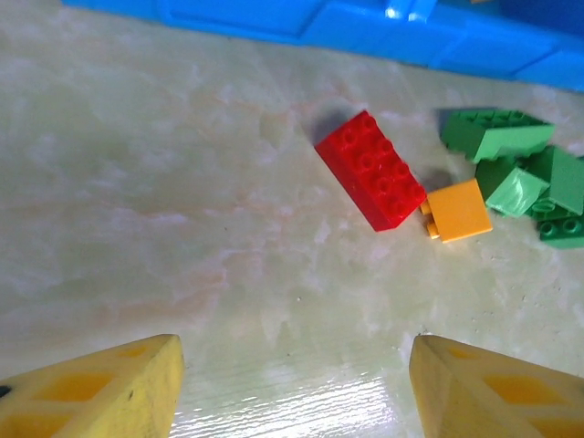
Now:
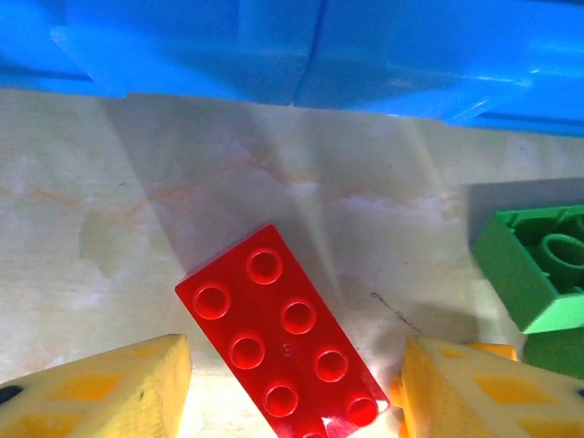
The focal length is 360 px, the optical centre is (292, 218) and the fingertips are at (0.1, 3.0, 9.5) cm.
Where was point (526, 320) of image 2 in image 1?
[475, 150]
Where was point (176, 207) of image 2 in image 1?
[305, 113]
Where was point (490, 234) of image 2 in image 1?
[450, 124]
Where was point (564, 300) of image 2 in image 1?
[489, 131]
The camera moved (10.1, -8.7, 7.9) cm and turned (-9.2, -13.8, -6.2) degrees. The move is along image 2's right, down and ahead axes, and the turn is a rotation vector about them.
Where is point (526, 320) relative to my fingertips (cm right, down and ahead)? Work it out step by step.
Same point in image 1: (475, 150)
Lens distortion: small
Corrected for the turn = (475, 150) rotated by (9.2, 13.8, 6.2) degrees = (627, 100)
Shift in y = 100 - 320 = -220 px
Pixels from centre = 100 - 218 = -118 px
Depth = (focal length × move down - pixels from centre × move ahead) / shift = (360 × (-8.7) - (-118) × 7.9) / (-220) = (-3132 - (-932.2)) / (-220) = -2199.8 / (-220) = 10.0 cm
Right of the camera = (x - centre x) × depth / focal length = (526 - 292) × 10.0 / 360 = 6.5 cm
Down from the camera = (y - centre y) × depth / focal length = (320 - 218) × 10.0 / 360 = 2.8 cm
From the fingertips = (right, down, depth) - fingertips = (6.5, 2.8, 10.0) - (0.1, 3.0, 9.5) = (6.4, -0.2, 0.5) cm
If I closed now, would that point be between the fingertips? no
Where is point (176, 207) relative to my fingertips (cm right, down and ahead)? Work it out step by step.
Same point in image 1: (305, 113)
Lens distortion: small
Corrected for the turn = (305, 113) rotated by (9.2, 13.8, 6.2) degrees = (414, 47)
Shift in x = 414 - 176 = 238 px
Pixels from centre = 414 - 292 = 122 px
Depth = (focal length × move right - pixels from centre × move ahead) / shift = (360 × 10.1 - 122 × 7.9) / 238 = (3636 - 963.8) / 238 = 2672.2 / 238 = 11.2 cm
Right of the camera = (x - centre x) × depth / focal length = (176 - 292) × 11.2 / 360 = -3.6 cm
Down from the camera = (y - centre y) × depth / focal length = (207 - 218) × 11.2 / 360 = -0.3 cm
From the fingertips = (right, down, depth) - fingertips = (-3.6, -0.3, 11.2) - (0.1, 3.0, 9.5) = (-3.7, -3.3, 1.7) cm
If I closed now, would that point be between the fingertips? no
